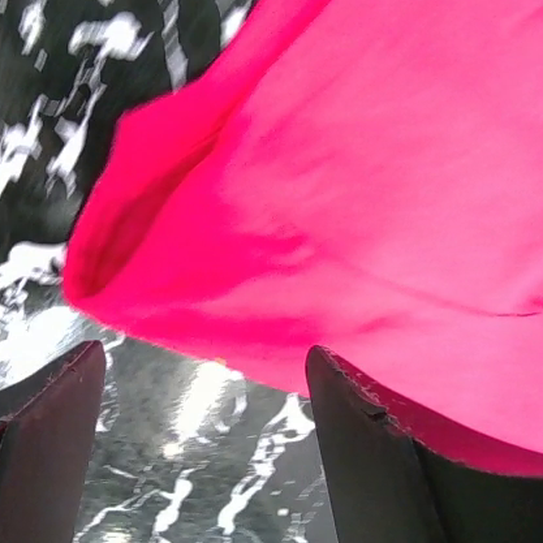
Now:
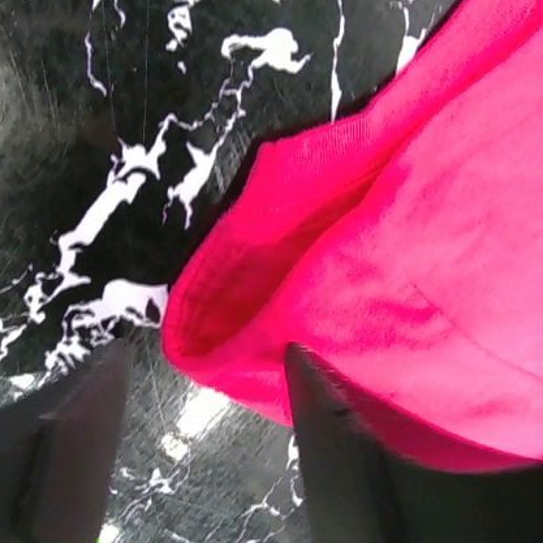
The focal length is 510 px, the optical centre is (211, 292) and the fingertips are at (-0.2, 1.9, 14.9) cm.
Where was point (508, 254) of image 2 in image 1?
[358, 185]
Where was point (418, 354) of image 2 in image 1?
[295, 279]
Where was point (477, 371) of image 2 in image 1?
[361, 292]
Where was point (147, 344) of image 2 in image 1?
[57, 297]
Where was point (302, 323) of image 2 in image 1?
[187, 263]
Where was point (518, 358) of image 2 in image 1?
[393, 275]
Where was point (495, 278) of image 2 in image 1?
[351, 206]
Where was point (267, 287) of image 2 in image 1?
[149, 236]
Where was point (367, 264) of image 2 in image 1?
[234, 207]
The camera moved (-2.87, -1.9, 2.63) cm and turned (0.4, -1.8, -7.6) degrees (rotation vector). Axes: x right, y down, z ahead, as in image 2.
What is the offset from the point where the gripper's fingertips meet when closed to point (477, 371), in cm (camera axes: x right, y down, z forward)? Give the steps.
Same point in image 1: (361, 292)
Lens distortion: small
Corrected for the turn = (361, 292) rotated by (-0.4, 1.8, 7.6) degrees = (377, 317)
Parallax in x = 377 - 477 = -100 px
Pixels from centre = 377 - 211 = 166 px
Depth = (focal length * move right - pixels from centre * move ahead) / parallax = (510 * (-2.87) - 166 * 2.63) / (-100) = (-1463.7 - 436.58) / (-100) = -1900.28 / (-100) = 19.0 cm
Right of the camera = (x - centre x) * depth / focal length = (477 - 211) * 19.0 / 510 = 9.9 cm
Down from the camera = (y - centre y) * depth / focal length = (371 - 292) * 19.0 / 510 = 2.9 cm
Offset = (right, down, depth) - fingertips = (9.9, 2.9, 19.0) - (-0.2, 1.9, 14.9) = (10.1, 1.0, 4.1) cm
Is that point where the fingertips would close? no
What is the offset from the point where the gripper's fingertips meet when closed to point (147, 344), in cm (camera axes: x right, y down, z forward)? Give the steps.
Same point in image 1: (57, 297)
Lens distortion: small
Corrected for the turn = (57, 297) rotated by (-0.4, 1.8, 7.6) degrees = (75, 281)
Parallax in x = 75 - 147 = -72 px
Pixels from centre = 75 - 211 = -136 px
Depth = (focal length * move right - pixels from centre * move ahead) / parallax = (510 * (-2.87) - (-136) * 2.63) / (-72) = (-1463.7 - (-357.68)) / (-72) = -1106.02 / (-72) = 15.4 cm
Right of the camera = (x - centre x) * depth / focal length = (147 - 211) * 15.4 / 510 = -1.9 cm
Down from the camera = (y - centre y) * depth / focal length = (344 - 292) * 15.4 / 510 = 1.6 cm
Offset = (right, down, depth) - fingertips = (-1.9, 1.6, 15.4) - (-0.2, 1.9, 14.9) = (-1.7, -0.3, 0.5) cm
Is that point where the fingertips would close? maybe
